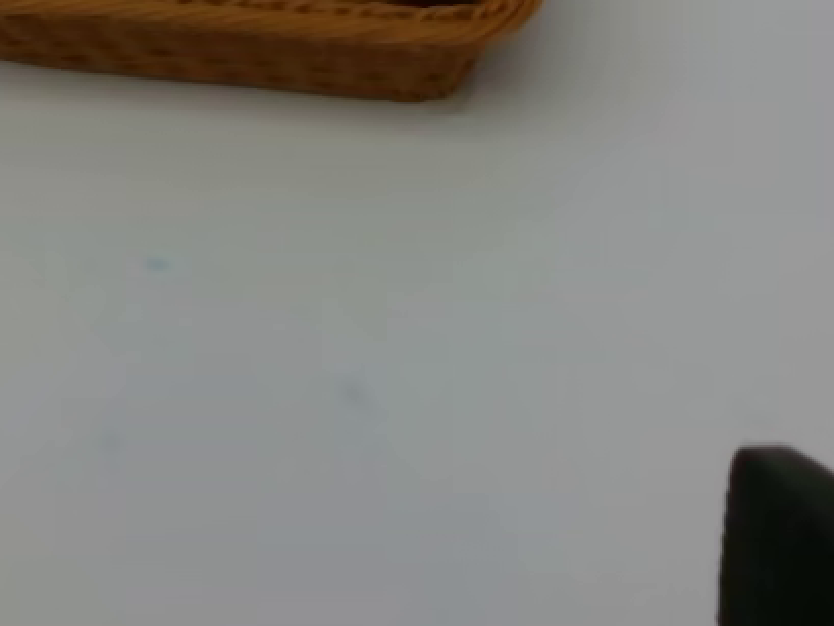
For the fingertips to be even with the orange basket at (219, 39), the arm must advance 427 mm.
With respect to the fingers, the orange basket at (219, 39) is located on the left.
